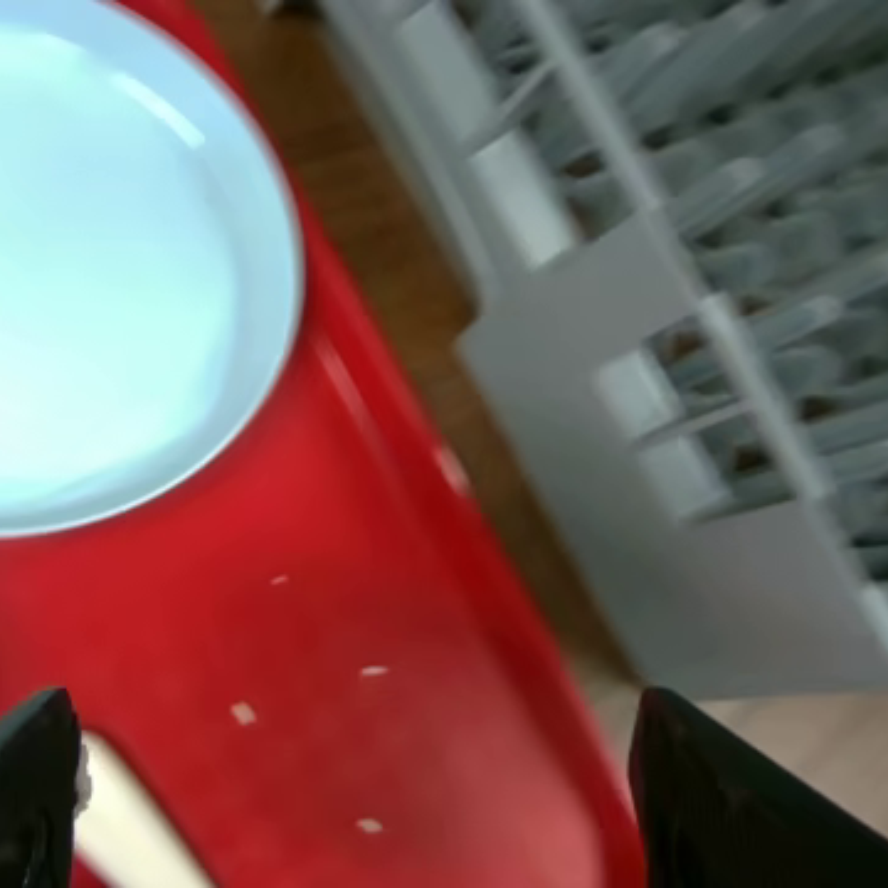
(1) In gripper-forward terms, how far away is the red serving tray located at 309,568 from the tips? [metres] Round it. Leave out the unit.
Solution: 0.15
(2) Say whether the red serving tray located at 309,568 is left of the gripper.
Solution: yes
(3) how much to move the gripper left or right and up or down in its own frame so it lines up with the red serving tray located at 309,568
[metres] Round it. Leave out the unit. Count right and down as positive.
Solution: [-0.02, 0.08]
